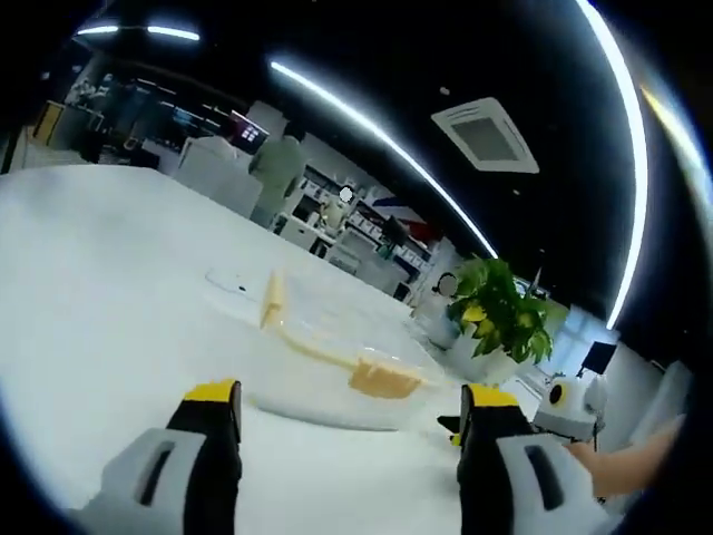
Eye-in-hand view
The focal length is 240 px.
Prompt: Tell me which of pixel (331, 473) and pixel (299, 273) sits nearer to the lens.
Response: Pixel (331, 473), it seems.

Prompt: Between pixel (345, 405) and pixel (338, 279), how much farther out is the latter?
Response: 0.637 m farther.

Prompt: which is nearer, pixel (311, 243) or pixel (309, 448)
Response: It looks like pixel (309, 448) is nearer.

